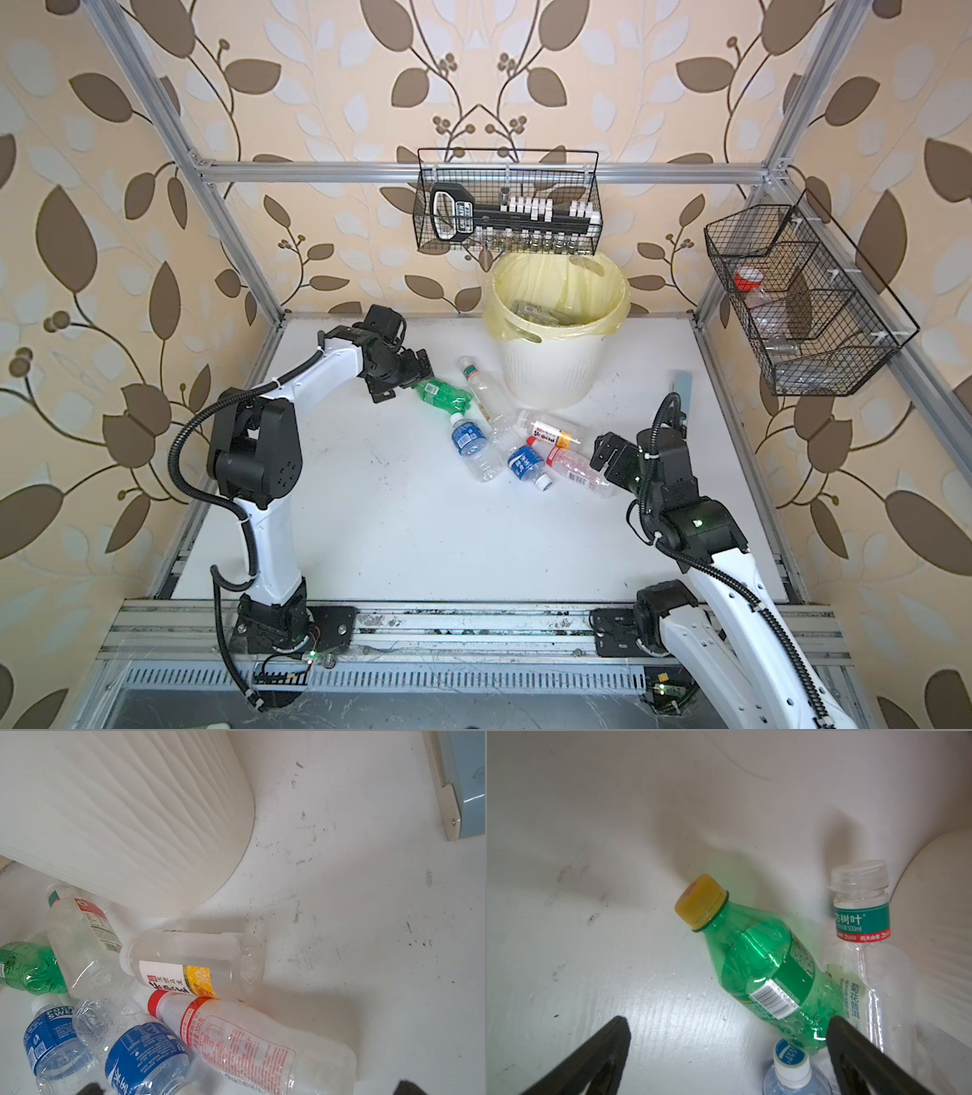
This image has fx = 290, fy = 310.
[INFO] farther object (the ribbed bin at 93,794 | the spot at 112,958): spot at 112,958
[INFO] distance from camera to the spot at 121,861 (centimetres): 25.0
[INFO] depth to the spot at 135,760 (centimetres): 20.5
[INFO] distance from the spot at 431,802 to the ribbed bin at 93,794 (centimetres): 27.8
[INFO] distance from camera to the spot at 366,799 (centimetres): 29.8
